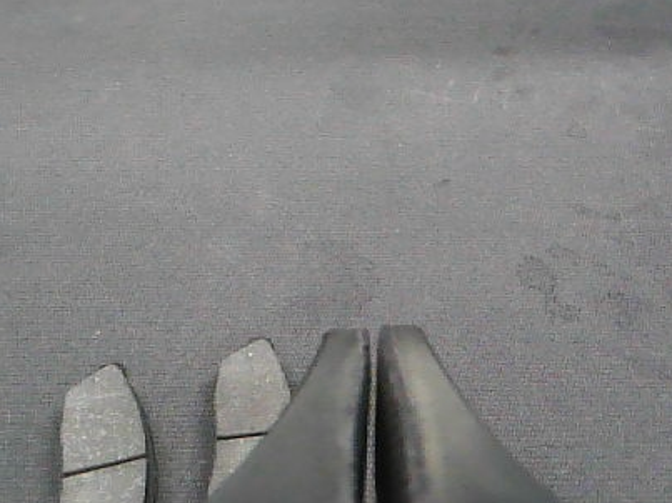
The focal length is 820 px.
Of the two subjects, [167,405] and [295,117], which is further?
[295,117]

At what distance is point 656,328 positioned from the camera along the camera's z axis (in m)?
0.40

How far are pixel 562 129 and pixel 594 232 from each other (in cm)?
9.4

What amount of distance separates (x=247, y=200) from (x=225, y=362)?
121mm

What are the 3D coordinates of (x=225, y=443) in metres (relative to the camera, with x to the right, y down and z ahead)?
(-0.045, 0.079, 0.350)

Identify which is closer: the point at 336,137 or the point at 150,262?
the point at 150,262

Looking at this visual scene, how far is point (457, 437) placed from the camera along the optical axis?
0.304 feet

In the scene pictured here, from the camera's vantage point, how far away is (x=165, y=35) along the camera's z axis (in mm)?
597

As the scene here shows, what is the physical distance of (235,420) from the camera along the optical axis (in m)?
0.36

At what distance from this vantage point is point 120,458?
13.74 inches

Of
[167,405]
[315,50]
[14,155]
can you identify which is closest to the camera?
[167,405]

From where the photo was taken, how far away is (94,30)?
0.60 m

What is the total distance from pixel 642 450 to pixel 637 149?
0.695ft

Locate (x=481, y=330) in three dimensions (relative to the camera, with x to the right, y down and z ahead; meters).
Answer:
(0.070, 0.038, 0.402)

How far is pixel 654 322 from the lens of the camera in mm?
403

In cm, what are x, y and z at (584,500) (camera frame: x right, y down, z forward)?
(10.1, 10.1, 34.1)

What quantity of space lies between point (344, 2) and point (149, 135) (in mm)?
206

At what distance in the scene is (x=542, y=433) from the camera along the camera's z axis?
0.36 m

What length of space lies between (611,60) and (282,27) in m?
0.24

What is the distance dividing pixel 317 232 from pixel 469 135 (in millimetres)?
127

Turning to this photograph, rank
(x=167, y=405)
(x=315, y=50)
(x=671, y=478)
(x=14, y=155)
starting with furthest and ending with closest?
1. (x=315, y=50)
2. (x=14, y=155)
3. (x=167, y=405)
4. (x=671, y=478)

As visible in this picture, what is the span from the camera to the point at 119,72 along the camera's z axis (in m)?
0.56
